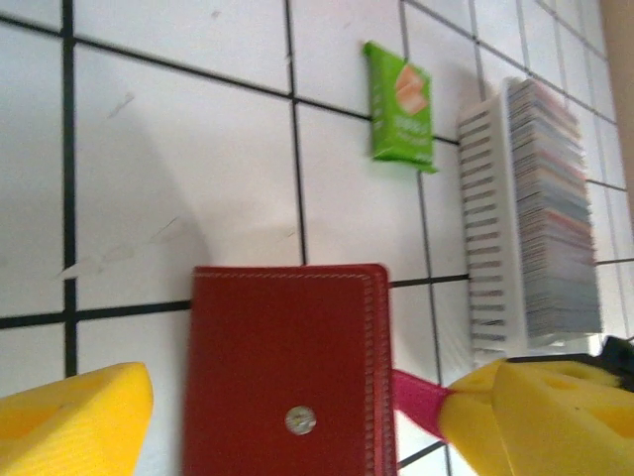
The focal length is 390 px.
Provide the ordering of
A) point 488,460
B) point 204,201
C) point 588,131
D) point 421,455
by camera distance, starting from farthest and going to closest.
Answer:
point 588,131, point 421,455, point 204,201, point 488,460

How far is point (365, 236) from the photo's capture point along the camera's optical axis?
22.2 centimetres

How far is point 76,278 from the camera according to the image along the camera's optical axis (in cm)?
13.3

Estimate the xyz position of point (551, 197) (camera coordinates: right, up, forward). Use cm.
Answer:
(15.2, 2.7, 25.1)

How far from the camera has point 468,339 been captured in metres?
0.271

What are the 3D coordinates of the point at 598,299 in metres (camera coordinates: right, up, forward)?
(0.202, -0.042, 0.276)

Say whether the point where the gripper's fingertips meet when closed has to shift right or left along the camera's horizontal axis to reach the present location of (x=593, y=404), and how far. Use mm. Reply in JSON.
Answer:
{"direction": "right", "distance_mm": 49}

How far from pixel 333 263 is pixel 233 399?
0.286ft

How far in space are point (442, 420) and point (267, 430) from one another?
0.219ft

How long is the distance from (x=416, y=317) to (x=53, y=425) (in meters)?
0.207

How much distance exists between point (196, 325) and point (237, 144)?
82mm

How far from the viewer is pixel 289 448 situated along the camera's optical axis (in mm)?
135

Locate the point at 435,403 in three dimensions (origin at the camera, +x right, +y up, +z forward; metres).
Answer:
(0.047, -0.064, 0.153)

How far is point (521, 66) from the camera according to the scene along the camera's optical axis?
38.6 centimetres

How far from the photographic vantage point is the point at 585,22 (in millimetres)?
539

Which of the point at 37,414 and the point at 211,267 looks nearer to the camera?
the point at 37,414

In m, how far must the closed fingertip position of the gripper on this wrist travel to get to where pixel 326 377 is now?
0.044

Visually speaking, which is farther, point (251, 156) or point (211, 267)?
point (251, 156)

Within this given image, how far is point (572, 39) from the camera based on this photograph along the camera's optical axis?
494mm

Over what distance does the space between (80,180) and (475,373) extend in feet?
0.558

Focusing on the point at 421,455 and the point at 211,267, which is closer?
the point at 211,267

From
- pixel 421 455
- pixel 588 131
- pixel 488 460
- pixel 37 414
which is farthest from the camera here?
pixel 588 131

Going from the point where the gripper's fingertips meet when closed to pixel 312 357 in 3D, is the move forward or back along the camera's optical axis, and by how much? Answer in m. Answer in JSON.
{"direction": "forward", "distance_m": 0.044}

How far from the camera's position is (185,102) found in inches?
6.50

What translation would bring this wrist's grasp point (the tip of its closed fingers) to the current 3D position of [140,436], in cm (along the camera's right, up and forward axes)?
(-4.2, -1.1, -0.4)

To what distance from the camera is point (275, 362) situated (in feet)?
0.460
